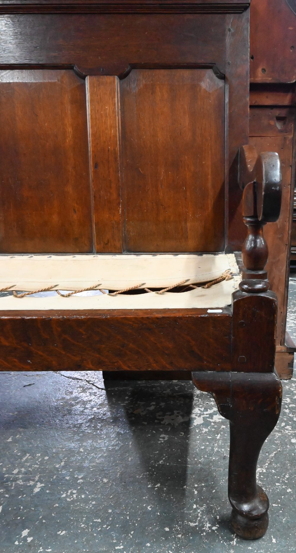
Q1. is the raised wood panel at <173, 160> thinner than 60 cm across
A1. yes

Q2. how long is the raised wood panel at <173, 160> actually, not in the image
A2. 50 cm

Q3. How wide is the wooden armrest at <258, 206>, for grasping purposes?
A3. 7 cm

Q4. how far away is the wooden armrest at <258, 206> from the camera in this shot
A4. 121 cm

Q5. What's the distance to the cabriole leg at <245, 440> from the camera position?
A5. 130 cm

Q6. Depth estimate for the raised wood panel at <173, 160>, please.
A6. 184 cm

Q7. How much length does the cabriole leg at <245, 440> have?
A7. 32 cm

